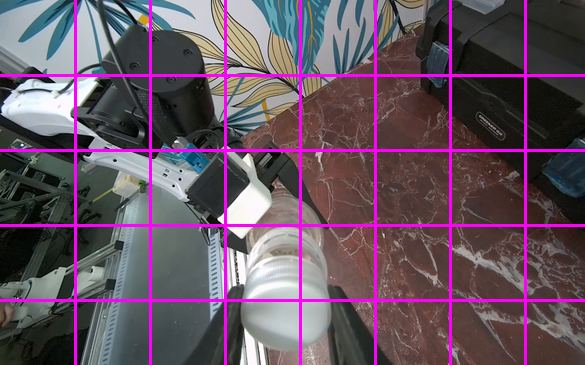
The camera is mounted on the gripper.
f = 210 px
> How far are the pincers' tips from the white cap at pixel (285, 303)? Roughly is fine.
2 cm
